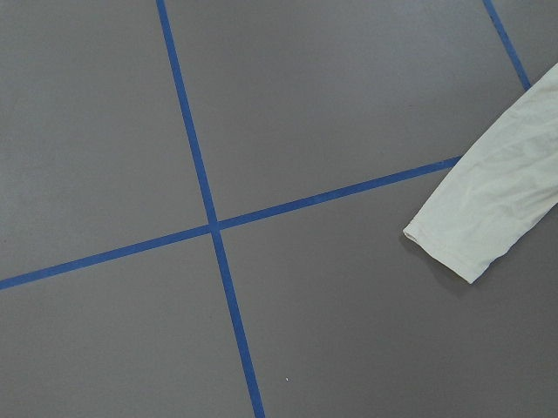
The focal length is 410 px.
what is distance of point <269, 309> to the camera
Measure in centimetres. 42.6 centimetres
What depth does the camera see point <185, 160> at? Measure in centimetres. 46.6 centimetres
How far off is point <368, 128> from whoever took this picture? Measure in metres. 0.473 metres
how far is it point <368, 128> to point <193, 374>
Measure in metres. 0.331 metres
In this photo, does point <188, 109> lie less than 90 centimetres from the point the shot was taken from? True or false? true
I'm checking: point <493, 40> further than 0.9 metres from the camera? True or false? false
